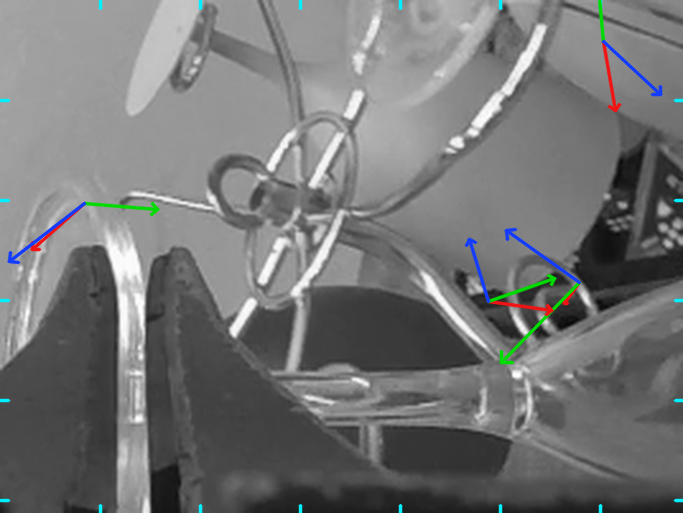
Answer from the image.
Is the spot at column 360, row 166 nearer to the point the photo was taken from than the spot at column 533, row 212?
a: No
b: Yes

b: Yes

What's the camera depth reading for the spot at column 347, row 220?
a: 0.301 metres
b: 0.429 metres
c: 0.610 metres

a: 0.301 metres

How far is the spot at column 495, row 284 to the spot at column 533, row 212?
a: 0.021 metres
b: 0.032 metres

b: 0.032 metres

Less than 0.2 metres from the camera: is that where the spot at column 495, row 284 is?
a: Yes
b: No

b: No

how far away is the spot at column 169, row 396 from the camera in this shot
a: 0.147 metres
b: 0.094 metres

b: 0.094 metres

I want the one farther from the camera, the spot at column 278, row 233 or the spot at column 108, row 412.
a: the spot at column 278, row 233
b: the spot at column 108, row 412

a: the spot at column 278, row 233

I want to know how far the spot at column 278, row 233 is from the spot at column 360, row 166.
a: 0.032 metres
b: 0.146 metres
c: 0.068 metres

a: 0.032 metres

